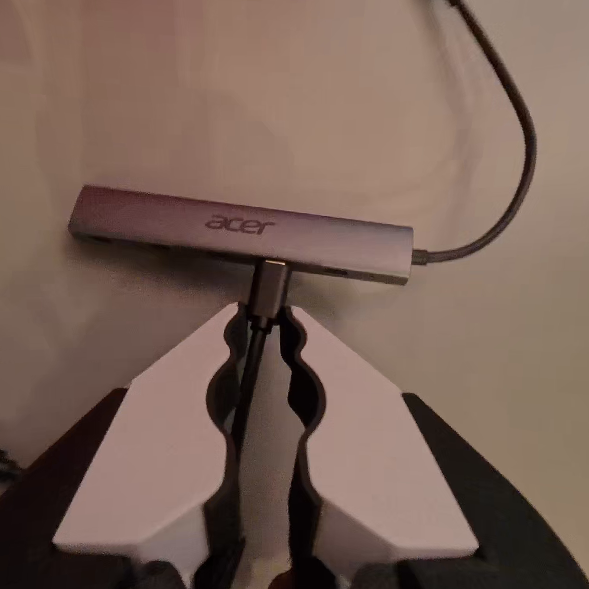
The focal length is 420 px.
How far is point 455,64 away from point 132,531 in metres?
0.231

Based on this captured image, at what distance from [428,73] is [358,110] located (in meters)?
0.040

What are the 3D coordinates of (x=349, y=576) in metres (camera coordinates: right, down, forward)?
(0.009, 0.048, 0.066)

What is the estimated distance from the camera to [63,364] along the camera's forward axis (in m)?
0.150

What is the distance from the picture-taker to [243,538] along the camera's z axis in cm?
14.9

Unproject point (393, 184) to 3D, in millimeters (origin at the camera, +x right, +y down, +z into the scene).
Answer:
(42, -46, 196)

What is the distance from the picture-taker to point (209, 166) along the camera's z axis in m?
0.179

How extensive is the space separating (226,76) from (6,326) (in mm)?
134

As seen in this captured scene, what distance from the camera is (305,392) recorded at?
100mm

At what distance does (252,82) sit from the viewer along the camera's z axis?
190mm

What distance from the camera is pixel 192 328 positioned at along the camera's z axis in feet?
0.538

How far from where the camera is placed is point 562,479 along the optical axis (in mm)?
185

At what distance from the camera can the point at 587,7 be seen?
0.779 ft

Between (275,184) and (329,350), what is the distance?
9.8 cm

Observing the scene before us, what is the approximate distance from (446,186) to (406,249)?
62 mm

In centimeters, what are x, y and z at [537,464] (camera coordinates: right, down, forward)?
(10.6, 7.6, 18.4)

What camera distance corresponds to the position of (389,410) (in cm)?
8.8
